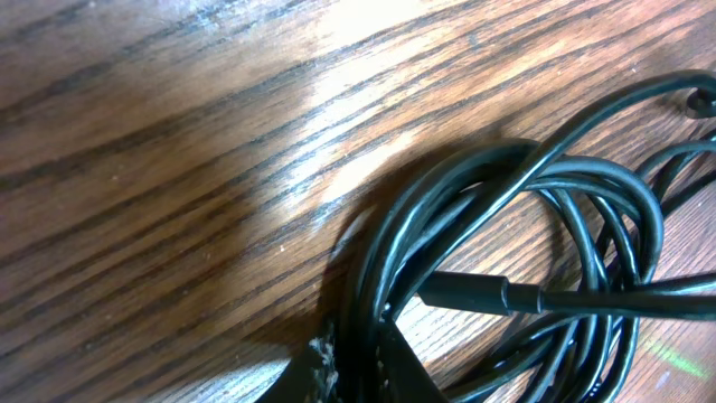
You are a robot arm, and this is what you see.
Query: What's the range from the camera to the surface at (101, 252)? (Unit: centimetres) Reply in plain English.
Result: The surface at (101, 252) is at a depth of 6.7 centimeters.
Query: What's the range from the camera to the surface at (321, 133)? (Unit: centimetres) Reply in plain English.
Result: The surface at (321, 133) is at a depth of 7.9 centimeters.
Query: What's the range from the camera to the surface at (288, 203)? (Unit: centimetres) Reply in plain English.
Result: The surface at (288, 203) is at a depth of 8.1 centimeters.
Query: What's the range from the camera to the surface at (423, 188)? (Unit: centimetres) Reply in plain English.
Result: The surface at (423, 188) is at a depth of 8.8 centimeters.
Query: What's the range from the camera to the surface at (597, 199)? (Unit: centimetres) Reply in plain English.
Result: The surface at (597, 199) is at a depth of 11.6 centimeters.
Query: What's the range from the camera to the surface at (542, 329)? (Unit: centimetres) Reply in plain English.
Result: The surface at (542, 329) is at a depth of 13.1 centimeters.
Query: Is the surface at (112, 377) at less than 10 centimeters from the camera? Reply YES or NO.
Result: YES
